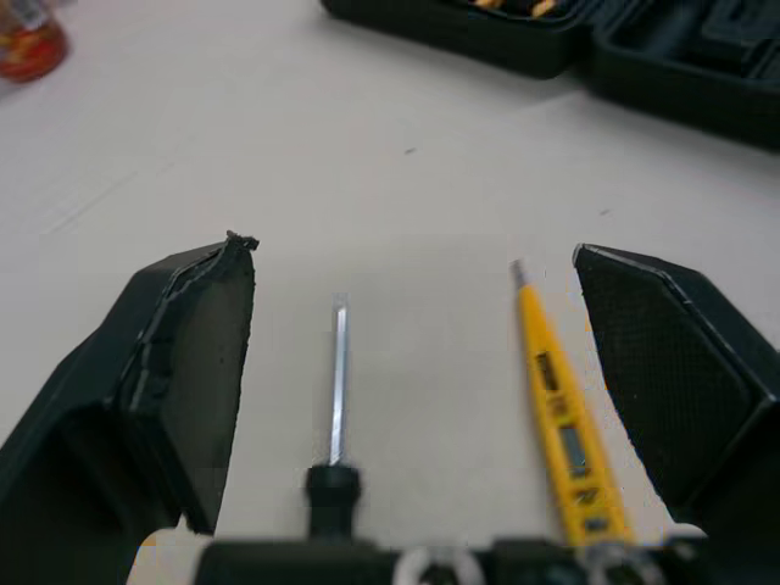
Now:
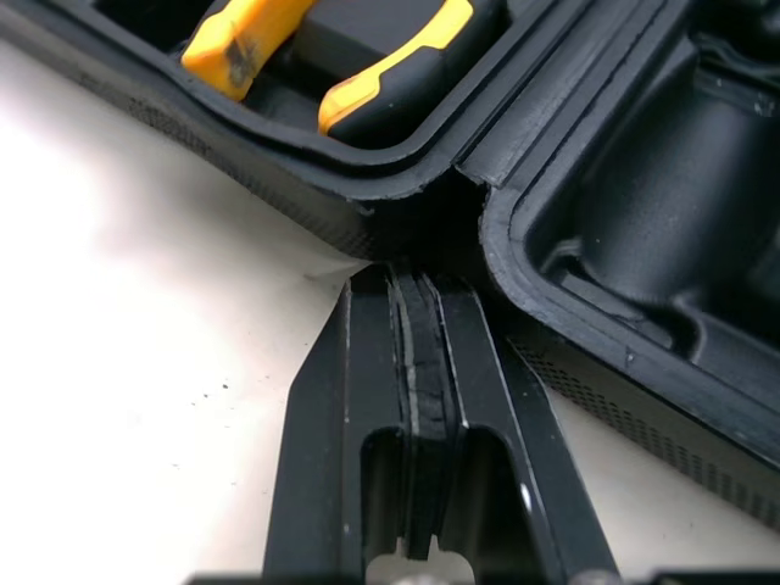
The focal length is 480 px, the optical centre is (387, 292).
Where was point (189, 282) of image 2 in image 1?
[542, 145]
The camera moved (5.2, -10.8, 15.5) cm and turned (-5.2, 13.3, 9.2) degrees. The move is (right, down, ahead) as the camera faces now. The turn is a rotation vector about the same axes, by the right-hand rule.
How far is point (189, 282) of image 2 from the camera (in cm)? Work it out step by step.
Same point in image 1: (542, 145)
Lens distortion: small
With the camera's turn undone = (542, 145) rotated by (5.2, -13.3, -9.2) degrees = (401, 89)
Disparity in x = 401 - 189 = 212 px
Pixels from centre = 401 - 387 = 14 px
Depth = (focal length * move right - pixels from centre * move ahead) / disparity = (480 * 5.2 - 14 * 15.5) / 212 = (2496 - 217) / 212 = 2279 / 212 = 10.8 cm
